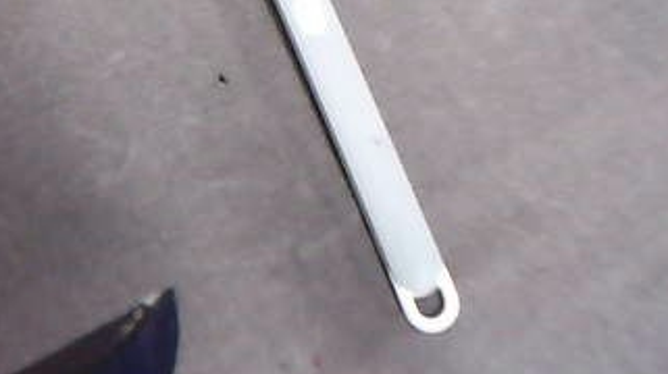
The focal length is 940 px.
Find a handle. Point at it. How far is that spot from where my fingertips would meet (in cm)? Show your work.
Where the fingertips would meet: at (472, 322), depth: about 13.3 cm
Handle: at (344, 98), depth: about 34.0 cm
Ahead = object depth - fingertip depth = 34.0 - 13.3 = 20.7 cm
Right of the fingertips: about -4.6 cm
Down from the fingertips: about -3.9 cm
Total distance = sqrt(ahead^2 + right^2 + down^2) = sqrt(20.7^2 + (-4.6)^2 + (-3.9)^2) = 21.6 cm
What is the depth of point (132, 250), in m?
0.313
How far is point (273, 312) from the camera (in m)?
0.316
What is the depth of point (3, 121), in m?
0.321
